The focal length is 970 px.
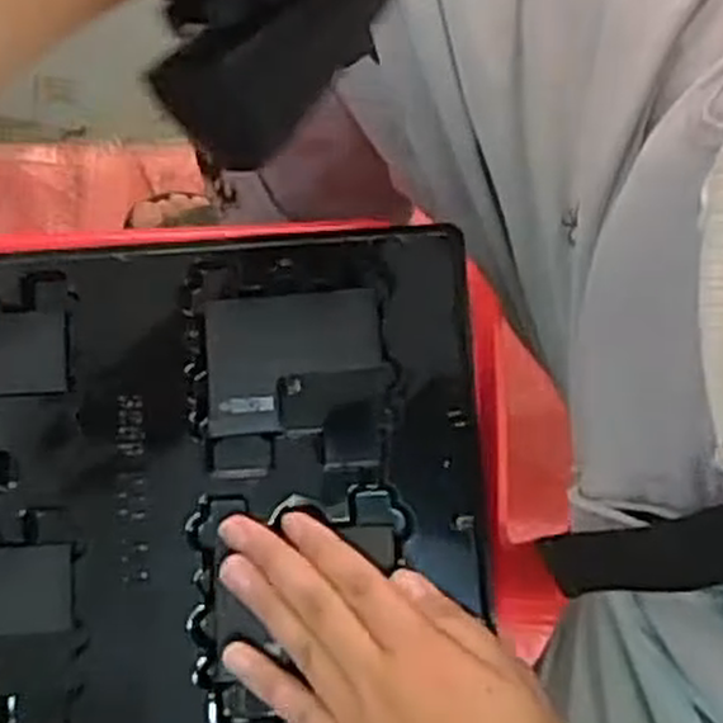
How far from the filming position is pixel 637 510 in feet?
1.148

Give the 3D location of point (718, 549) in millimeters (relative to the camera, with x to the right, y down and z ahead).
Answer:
(106, 56, 297)

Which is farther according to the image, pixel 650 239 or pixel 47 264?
pixel 47 264

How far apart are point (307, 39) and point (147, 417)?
233 millimetres

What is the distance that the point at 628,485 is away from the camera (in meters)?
0.356

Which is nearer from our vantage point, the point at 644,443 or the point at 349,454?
the point at 644,443

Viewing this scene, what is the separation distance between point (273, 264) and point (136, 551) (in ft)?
0.451

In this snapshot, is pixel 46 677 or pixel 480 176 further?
pixel 480 176

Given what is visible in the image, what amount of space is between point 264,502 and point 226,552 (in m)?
0.026

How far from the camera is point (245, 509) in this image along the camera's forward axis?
416 mm

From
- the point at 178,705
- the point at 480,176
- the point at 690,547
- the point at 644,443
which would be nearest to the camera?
the point at 690,547

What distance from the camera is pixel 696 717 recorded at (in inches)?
14.65

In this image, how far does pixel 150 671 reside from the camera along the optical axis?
408 mm

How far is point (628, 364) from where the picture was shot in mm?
365

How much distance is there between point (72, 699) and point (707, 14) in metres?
0.395

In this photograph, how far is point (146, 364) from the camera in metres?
0.423

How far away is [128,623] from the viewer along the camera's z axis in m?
0.410

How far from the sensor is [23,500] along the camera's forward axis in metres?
0.418

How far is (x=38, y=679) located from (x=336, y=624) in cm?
13.2

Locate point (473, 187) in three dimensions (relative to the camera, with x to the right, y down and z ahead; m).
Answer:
(0.055, -0.086, 0.481)

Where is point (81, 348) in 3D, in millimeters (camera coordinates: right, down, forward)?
(-125, -6, 429)

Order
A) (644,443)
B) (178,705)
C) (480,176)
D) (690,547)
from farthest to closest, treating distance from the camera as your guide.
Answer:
(480,176) → (178,705) → (644,443) → (690,547)

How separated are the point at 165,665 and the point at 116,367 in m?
0.128
